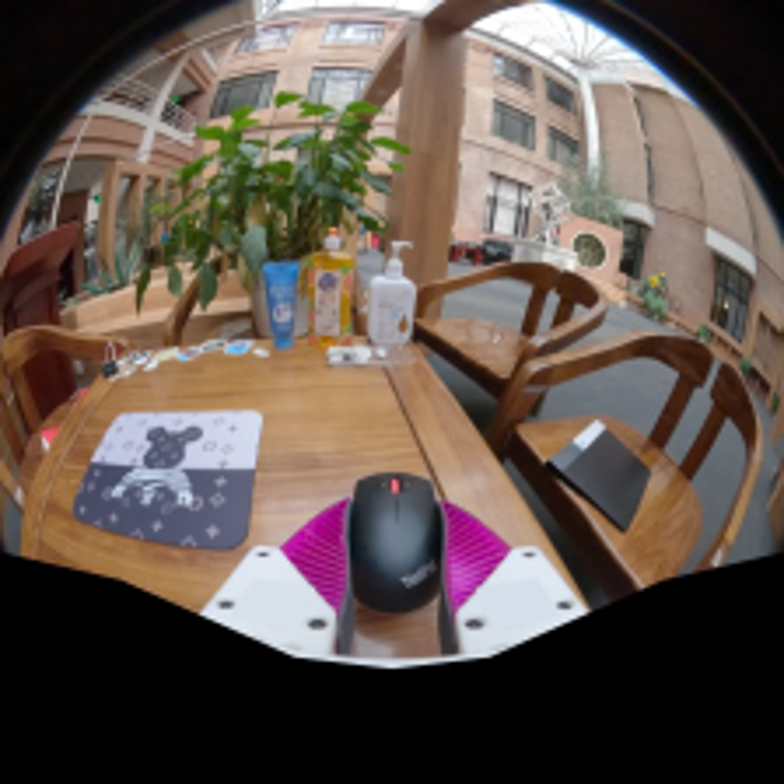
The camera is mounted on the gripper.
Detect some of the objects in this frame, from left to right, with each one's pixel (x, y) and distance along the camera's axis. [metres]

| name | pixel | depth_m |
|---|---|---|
| mouse pad | [155, 477] | 0.248 |
| blue squeeze tube | [281, 278] | 0.495 |
| yellow liquid bottle | [330, 271] | 0.494 |
| white pump bottle | [393, 295] | 0.544 |
| wooden chair | [495, 358] | 1.008 |
| black notebook | [603, 470] | 0.538 |

